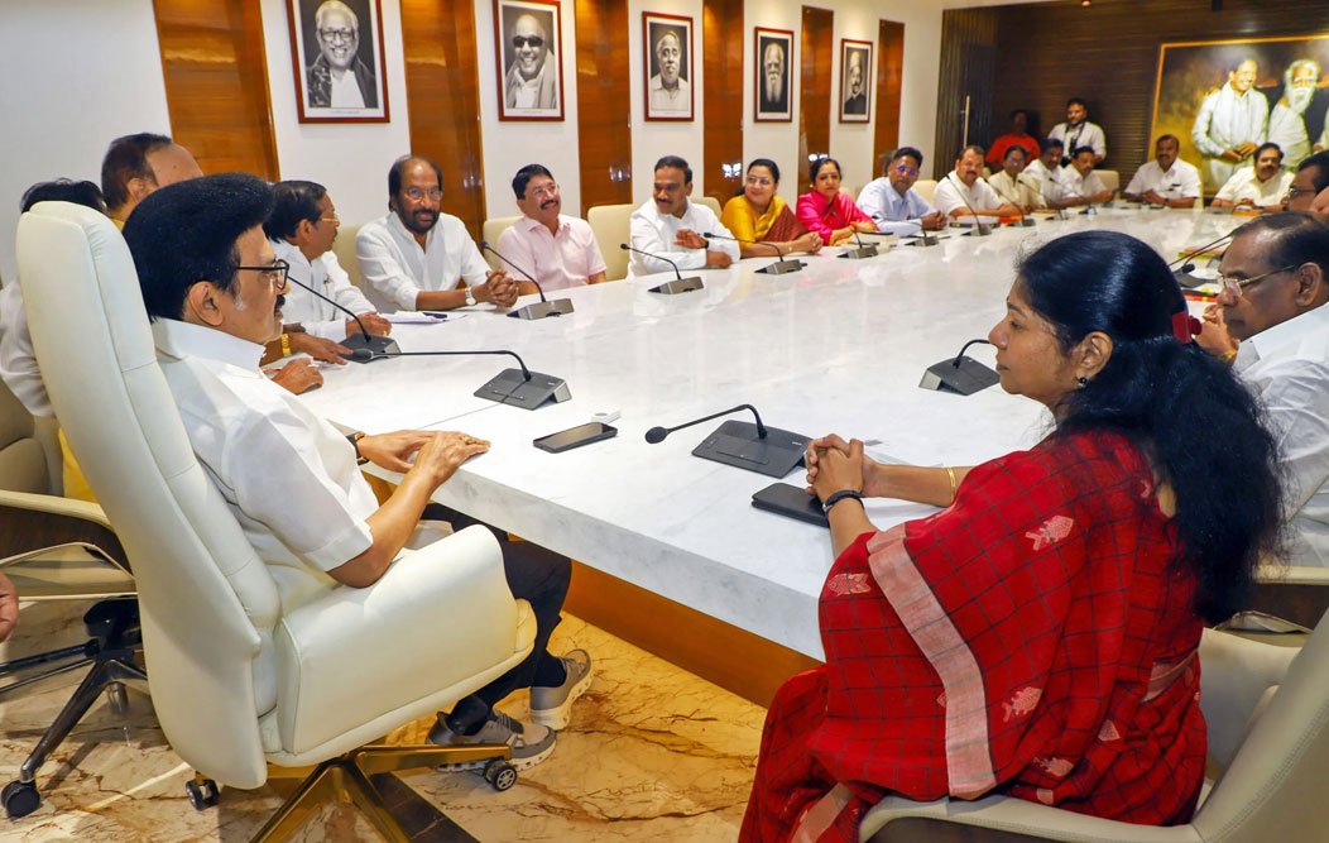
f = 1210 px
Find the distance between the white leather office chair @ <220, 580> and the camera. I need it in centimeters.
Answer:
Approx. 170.7 cm
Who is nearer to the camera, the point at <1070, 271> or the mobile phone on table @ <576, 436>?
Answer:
The point at <1070, 271>
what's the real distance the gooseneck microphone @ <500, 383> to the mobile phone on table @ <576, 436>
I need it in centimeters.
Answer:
Approx. 39.0 cm
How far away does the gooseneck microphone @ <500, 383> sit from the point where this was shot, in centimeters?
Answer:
Approx. 262.3 cm
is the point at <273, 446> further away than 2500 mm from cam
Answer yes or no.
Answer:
No
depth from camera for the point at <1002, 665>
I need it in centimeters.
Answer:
Approx. 151.0 cm
